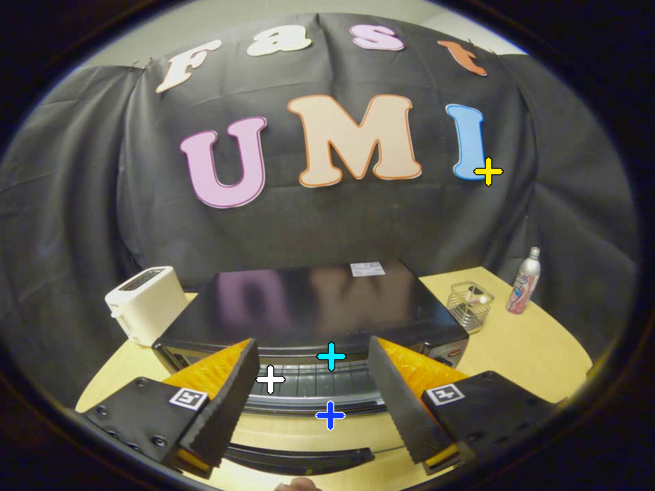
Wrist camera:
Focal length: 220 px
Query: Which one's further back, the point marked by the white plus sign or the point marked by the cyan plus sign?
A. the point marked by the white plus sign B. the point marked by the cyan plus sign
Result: A
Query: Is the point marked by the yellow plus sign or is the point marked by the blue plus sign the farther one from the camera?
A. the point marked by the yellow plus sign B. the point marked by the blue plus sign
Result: A
